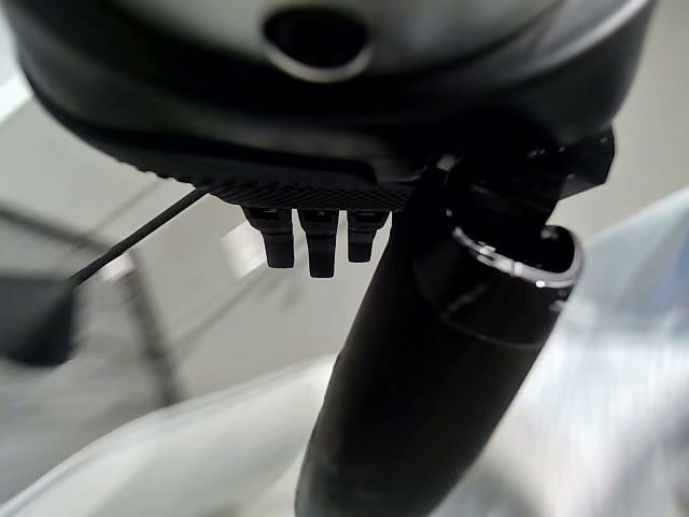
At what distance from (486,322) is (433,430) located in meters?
0.034

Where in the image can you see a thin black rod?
(139, 232)

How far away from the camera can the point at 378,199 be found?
0.257 ft

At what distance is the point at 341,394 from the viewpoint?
96mm

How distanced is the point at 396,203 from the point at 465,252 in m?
0.025

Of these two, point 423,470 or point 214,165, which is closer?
point 214,165

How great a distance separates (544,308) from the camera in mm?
64

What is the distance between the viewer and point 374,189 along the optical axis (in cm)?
7.2

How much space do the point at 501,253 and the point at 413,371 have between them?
0.033 meters

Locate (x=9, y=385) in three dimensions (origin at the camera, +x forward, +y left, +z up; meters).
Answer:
(0.563, 0.619, -0.202)

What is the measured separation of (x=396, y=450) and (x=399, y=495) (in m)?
0.016

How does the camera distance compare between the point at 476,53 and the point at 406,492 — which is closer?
the point at 476,53

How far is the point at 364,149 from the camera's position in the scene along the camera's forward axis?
58 millimetres

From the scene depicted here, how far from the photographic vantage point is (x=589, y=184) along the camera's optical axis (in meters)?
0.067

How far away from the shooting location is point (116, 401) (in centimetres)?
70.6

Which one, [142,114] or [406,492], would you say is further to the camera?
[406,492]

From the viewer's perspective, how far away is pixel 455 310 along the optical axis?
0.219 feet

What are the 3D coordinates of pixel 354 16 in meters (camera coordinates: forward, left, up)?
(0.040, 0.001, 0.031)
